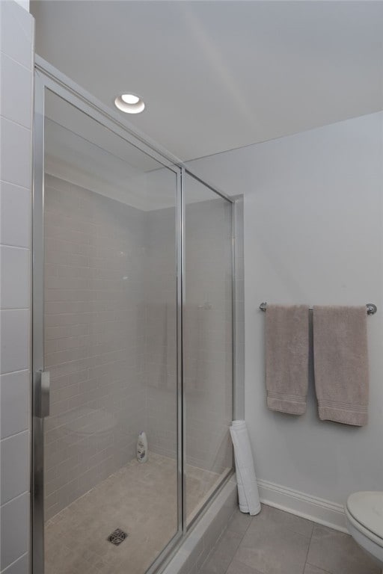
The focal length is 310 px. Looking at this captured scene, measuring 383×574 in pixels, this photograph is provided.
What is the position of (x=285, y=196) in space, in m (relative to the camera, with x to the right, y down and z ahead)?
(0.58, -0.56, 1.89)

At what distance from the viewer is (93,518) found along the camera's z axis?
1.28 m

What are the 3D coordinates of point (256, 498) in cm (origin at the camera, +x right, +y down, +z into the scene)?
(39, 126, 182)

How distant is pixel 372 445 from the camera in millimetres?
1623

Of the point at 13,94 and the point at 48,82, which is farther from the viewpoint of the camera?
the point at 48,82

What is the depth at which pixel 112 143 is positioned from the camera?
128cm

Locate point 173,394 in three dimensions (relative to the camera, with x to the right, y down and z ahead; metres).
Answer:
(-0.09, 0.57, 1.62)

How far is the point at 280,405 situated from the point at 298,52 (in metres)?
1.73

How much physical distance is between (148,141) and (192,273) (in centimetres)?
70

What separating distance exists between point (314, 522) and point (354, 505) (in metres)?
0.64

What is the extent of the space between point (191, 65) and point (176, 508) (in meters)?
2.04

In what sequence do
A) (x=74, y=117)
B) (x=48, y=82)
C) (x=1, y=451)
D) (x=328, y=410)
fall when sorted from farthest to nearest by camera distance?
(x=328, y=410)
(x=74, y=117)
(x=48, y=82)
(x=1, y=451)

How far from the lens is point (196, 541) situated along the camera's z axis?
4.72 ft

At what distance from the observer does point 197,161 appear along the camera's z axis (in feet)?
7.23

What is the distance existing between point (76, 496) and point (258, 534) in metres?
1.03

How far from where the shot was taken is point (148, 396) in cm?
160

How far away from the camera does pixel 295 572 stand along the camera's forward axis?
1419 mm

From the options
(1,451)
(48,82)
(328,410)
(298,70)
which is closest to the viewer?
(1,451)

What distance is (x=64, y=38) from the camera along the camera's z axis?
114 cm

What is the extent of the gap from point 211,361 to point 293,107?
1.47m

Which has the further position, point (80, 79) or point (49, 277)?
point (80, 79)

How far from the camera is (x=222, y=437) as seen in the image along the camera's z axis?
1926 mm

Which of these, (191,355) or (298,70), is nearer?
(298,70)
